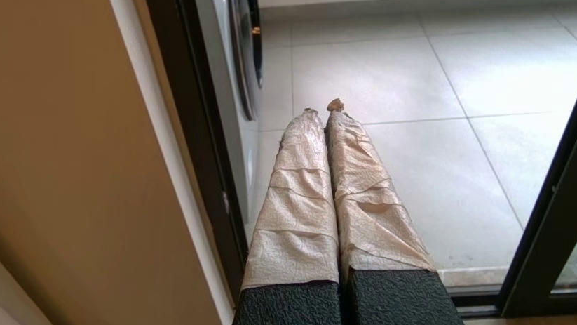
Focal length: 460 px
Q1. From where this photo was taken, how far away is the spot at pixel column 359, row 17? A rough figure will do.
A1. 228 cm.

Q2. From where this photo was taken, how far away is the spot at pixel column 303, row 85? A rough figure will do.
A2. 187 cm.

Q3. From this vantage point, how far off is the spot at pixel column 402, row 56? A rough figure will do.
A3. 198 cm.

Q4. what is distance of the spot at pixel column 510, row 7 to the camera
A rough figure will do.
A4. 231 cm.

Q5. which is deeper the spot at pixel column 449, row 68 or the spot at pixel column 92, row 182
A5. The spot at pixel column 449, row 68.

Q6. What is the direct line distance between the spot at pixel column 92, row 182 and the spot at pixel column 163, row 135? A rough figure will do.
A6. 12 cm.

Q7. How far apart are the spot at pixel column 303, row 85 and the spot at pixel column 359, row 17 in real space, point to point? A rough figure will do.
A7. 66 cm.

